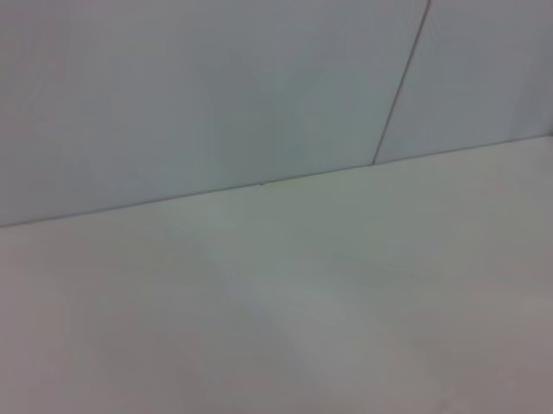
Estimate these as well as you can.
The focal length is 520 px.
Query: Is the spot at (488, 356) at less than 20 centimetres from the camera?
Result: no
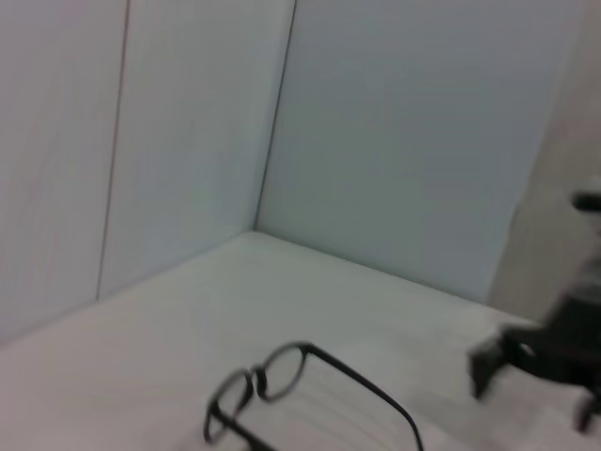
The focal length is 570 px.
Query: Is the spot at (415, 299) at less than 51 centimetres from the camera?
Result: no
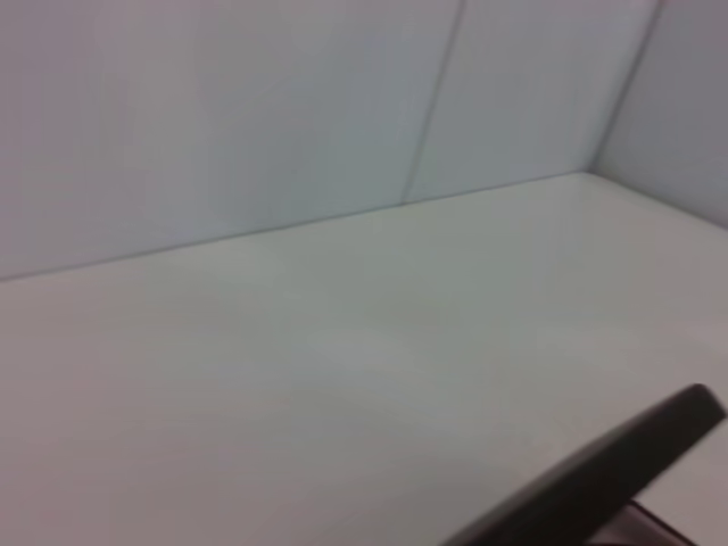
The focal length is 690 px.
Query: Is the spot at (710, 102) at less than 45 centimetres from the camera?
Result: no
